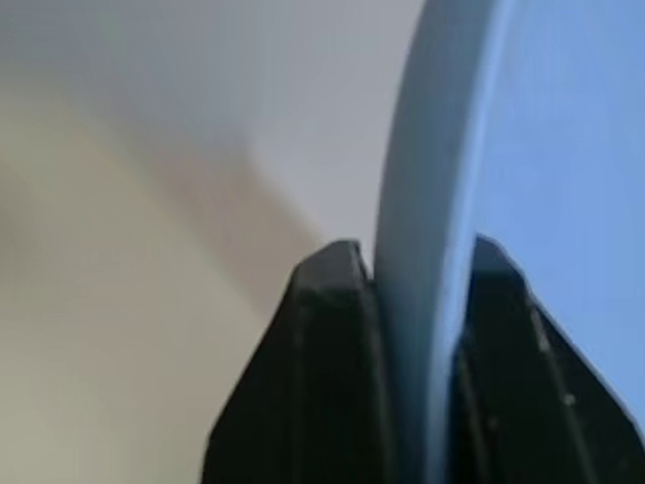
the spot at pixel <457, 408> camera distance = 0.067 m
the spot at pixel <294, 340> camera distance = 0.068 m
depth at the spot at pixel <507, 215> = 0.124 m
